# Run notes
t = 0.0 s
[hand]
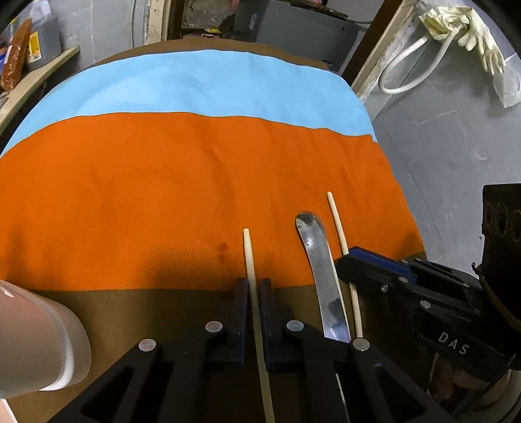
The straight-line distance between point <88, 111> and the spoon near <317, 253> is 0.239 m.
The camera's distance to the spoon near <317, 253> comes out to 0.143 m.
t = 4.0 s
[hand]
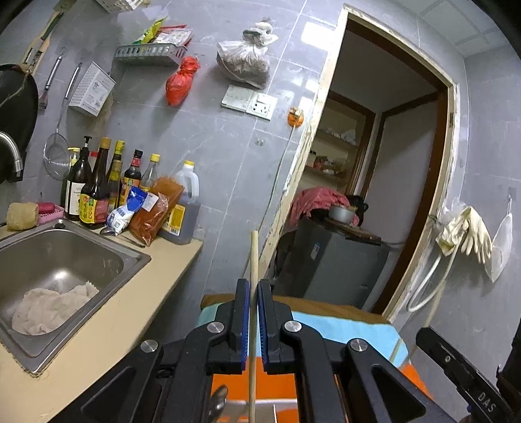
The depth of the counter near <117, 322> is 0.245 m.
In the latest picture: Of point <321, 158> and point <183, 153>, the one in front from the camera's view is point <183, 153>.
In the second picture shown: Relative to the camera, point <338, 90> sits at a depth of 1.792 m.
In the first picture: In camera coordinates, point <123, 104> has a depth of 0.155 m.
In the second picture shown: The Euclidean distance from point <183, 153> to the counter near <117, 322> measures 0.563 m.
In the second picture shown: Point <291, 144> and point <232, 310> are 0.666 m apart.
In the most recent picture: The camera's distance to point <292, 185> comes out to 0.718 m.
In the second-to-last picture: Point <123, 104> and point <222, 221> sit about 0.154 m from each other.
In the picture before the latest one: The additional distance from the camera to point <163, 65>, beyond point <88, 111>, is 0.060 m.
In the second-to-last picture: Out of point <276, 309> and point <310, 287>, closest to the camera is point <276, 309>.
